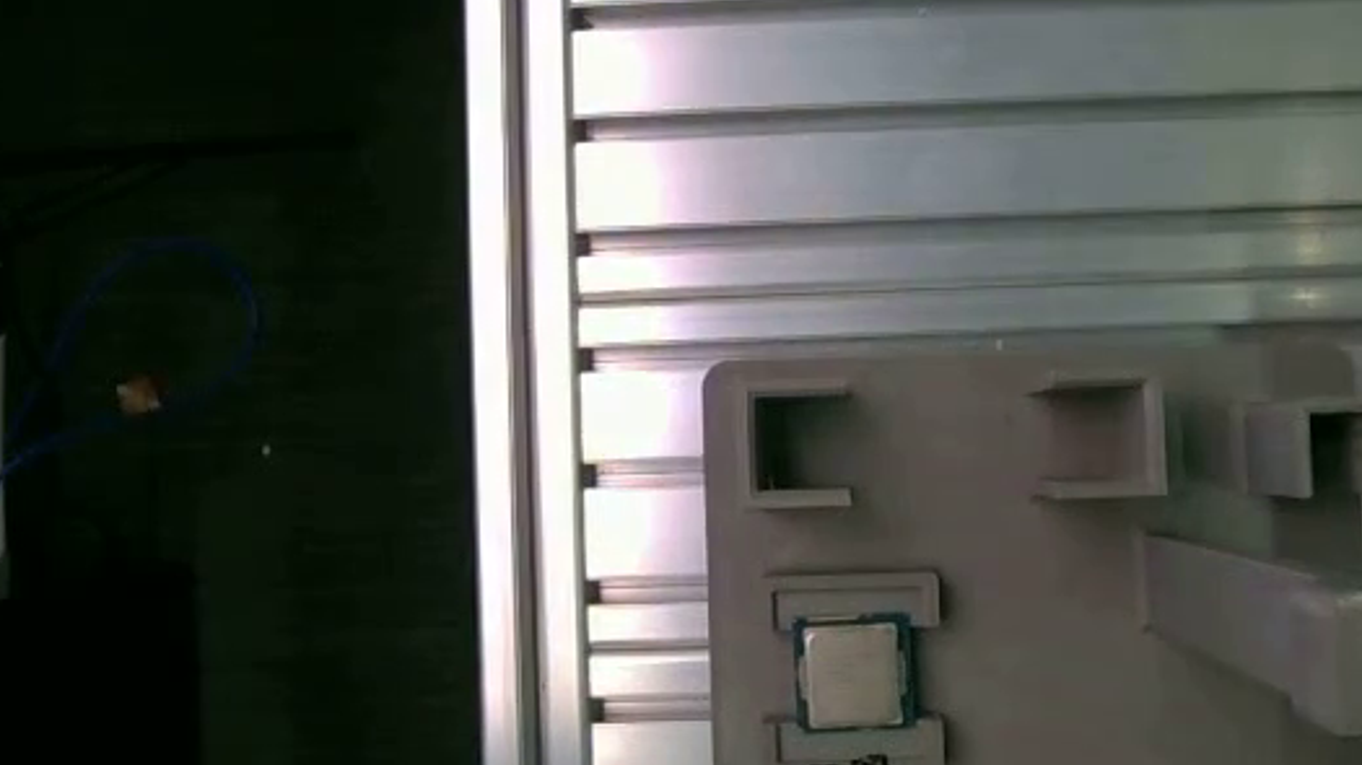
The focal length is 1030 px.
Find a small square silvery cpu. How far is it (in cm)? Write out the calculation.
Pixel: (852, 662)
Endpoints: (799, 676), (913, 670)
Size in pixels = √((913 - 799)² + (676 - 670)²) = 114 px
Actual size ≈ 3.6 cm
Distance = focal length × actual size / size in pixels = 1030 × 3.6 / 114 = 32.5 cm
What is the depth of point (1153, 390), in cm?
30.3
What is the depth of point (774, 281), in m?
0.35
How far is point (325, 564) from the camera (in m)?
1.21
